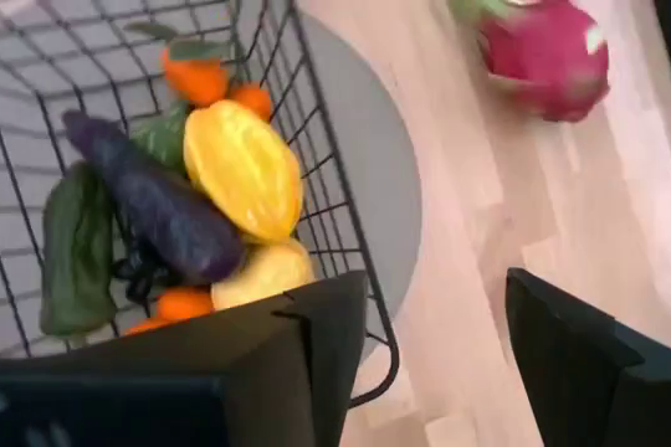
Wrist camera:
| the purple eggplant grasp width (cm) | 3.6 |
| nearer the camera, the basket or the purple eggplant | purple eggplant |
